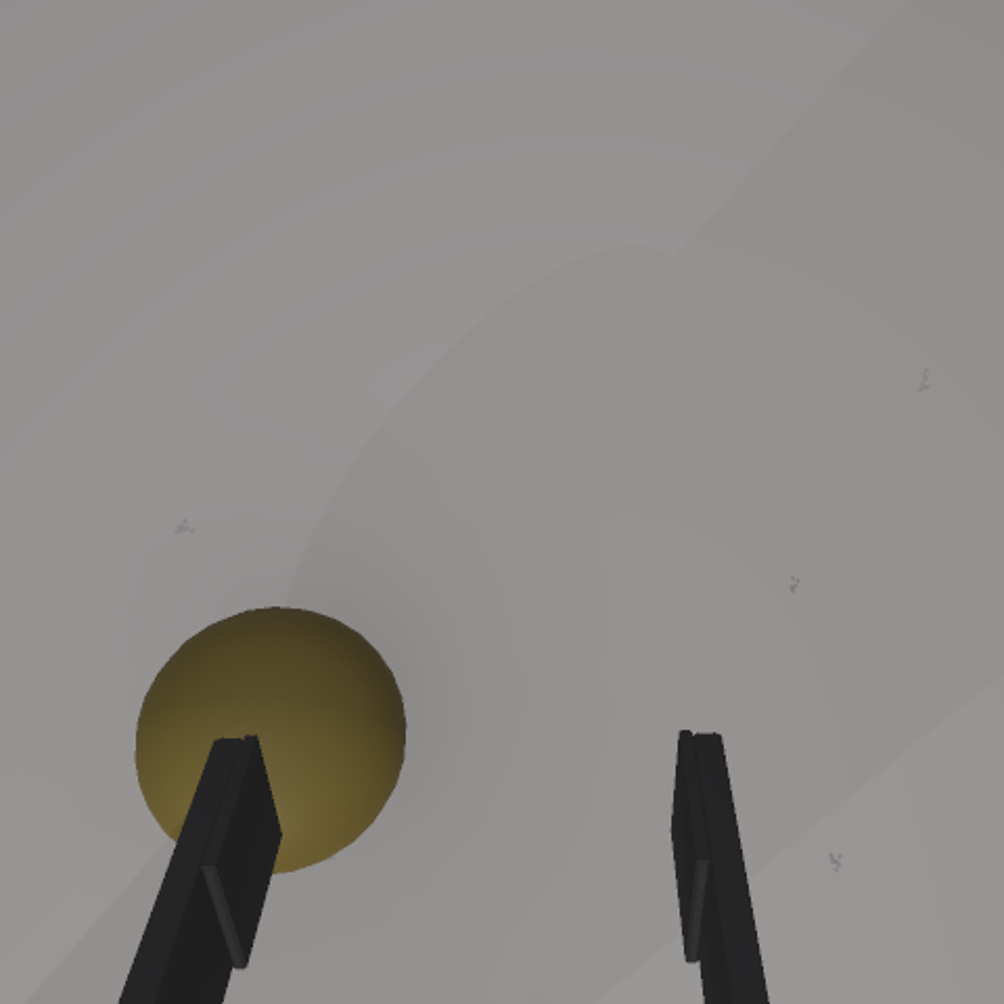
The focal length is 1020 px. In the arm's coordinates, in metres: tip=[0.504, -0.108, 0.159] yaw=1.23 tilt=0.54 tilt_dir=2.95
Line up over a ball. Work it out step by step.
Ball: pixel (298, 716)
Spot straight below the gripper: (534, 659)
Error right in the picture ≈ -0.028 m
Error up in the picture ≈ -0.001 m
Picture right, in the arm's axes = (cos(yaw), sin(yaw)) = (cos(1.23), sin(1.23)) = (0.334, 0.942)
Picture up, in the arm's axes = (-sin(yaw), cos(yaw)) = (-0.942, 0.334)
Move = error right × picture right + error up × picture up = -0.028 × (0.334, 0.942) + (-0.001) × (-0.942, 0.334) = (-0.008, -0.027) m
New position = tip + move = (0.504, -0.108) + (-0.008, -0.027) = (0.496, -0.135) m
Length of the move = √((-0.008)² + (-0.027)²) = 0.028 m
Lined up before the move (within 0.02 m)? 0.028 ≥ 0.02, so no
